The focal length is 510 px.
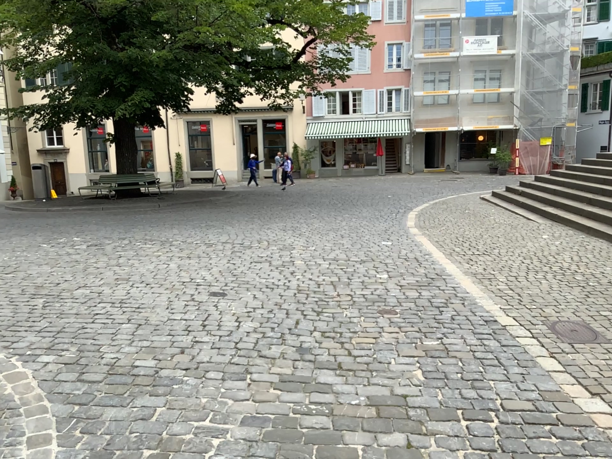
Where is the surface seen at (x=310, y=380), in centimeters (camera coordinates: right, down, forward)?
(6, 98, 333)

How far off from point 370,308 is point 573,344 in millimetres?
1703

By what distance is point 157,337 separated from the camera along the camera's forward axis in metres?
4.02

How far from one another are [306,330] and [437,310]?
134 cm

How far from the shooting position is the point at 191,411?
289 centimetres

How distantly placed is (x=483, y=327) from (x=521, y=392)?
1.18 m

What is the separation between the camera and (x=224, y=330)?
166 inches

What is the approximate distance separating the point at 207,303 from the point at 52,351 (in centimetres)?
149

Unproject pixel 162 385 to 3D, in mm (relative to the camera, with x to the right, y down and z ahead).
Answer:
(-865, 970, 3203)

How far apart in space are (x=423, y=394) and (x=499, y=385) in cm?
54

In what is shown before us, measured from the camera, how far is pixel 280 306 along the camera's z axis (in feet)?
15.9

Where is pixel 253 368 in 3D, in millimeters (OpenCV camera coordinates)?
(-324, 945, 3498)

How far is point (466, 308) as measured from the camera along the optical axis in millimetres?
4828

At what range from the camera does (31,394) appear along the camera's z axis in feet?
10.1

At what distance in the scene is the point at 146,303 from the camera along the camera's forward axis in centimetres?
489

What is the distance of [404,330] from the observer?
4.27 meters

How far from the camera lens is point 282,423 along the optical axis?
2.78m
